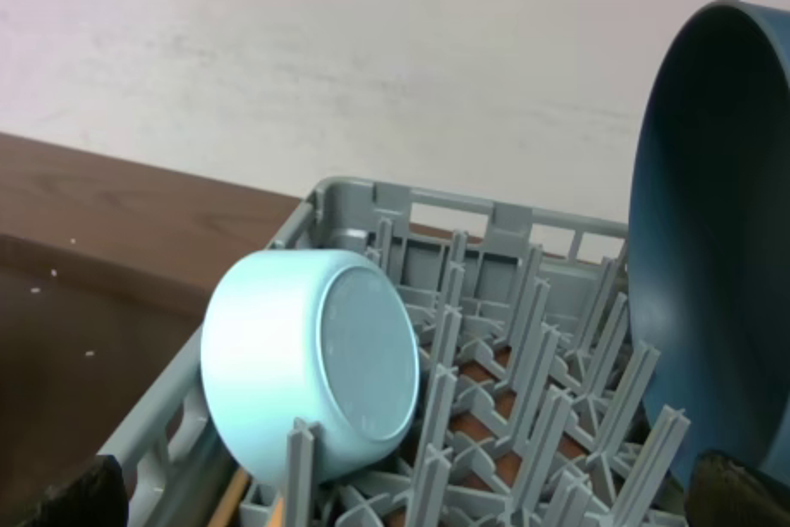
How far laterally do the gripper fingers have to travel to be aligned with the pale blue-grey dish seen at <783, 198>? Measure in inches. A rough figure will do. 7 in to the right
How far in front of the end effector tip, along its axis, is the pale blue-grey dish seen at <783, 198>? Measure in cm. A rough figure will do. 18 cm
